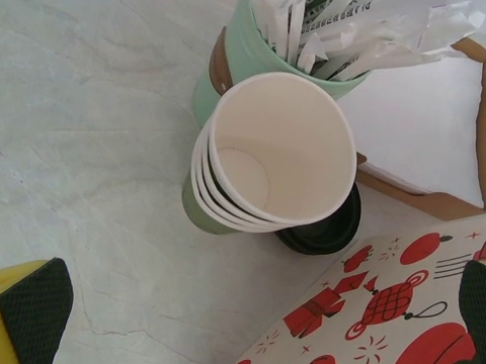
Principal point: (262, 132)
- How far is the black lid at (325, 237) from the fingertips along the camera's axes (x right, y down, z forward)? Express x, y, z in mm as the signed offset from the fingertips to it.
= (55, 58, 261)
